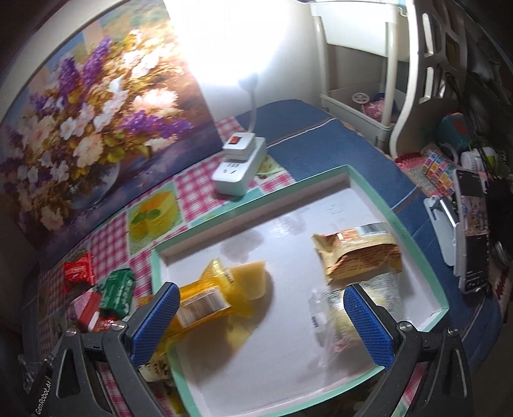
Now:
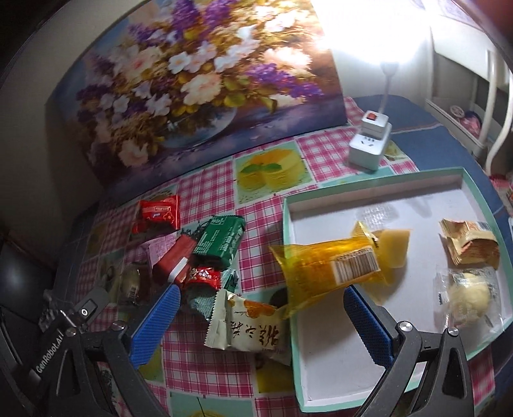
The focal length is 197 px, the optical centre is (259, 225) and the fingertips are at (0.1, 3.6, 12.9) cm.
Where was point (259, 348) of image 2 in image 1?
[158, 378]
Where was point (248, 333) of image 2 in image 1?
[147, 367]
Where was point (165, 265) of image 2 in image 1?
[84, 320]
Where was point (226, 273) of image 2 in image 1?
[124, 320]
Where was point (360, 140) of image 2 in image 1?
[223, 169]
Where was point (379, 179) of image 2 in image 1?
[237, 208]
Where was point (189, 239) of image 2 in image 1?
[98, 294]
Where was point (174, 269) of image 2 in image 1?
[90, 323]
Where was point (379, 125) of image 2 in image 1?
[240, 148]
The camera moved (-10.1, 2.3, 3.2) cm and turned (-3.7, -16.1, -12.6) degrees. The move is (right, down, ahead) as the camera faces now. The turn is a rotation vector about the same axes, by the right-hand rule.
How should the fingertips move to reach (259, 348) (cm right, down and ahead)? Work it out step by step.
Match in image 1: (158, 378)
Lens distortion: too large to triangulate
Depth ≈ 15.9 cm
Right of the camera ≈ -0.1 cm
Down from the camera ≈ 11.5 cm
From the fingertips = (right, down, depth) - fingertips = (-0.1, 11.5, 15.9) - (0.1, 3.6, 12.9) = (-0.2, 7.9, 3.0) cm
Would the fingertips close on that exact spot? no
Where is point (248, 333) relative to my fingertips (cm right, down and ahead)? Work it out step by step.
Match in image 1: (147, 367)
Lens distortion: too large to triangulate
Depth ≈ 16.7 cm
Right of the camera ≈ -1.1 cm
Down from the camera ≈ 10.2 cm
From the fingertips = (right, down, depth) - fingertips = (-1.1, 10.2, 16.7) - (0.1, 3.6, 12.9) = (-1.2, 6.6, 3.8) cm
Would the fingertips close on that exact spot? no
